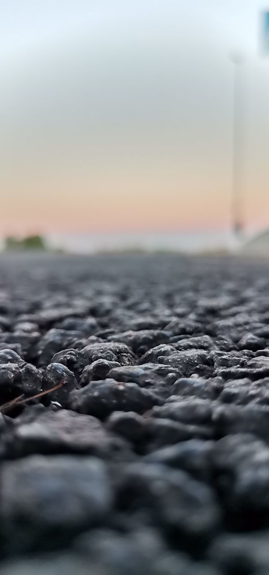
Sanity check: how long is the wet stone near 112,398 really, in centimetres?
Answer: ~1.2 centimetres
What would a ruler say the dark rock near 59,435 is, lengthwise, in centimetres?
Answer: ~1.2 centimetres
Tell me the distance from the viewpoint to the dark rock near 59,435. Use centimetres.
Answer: ~8.7 centimetres
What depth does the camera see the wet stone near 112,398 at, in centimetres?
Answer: ~9.7 centimetres
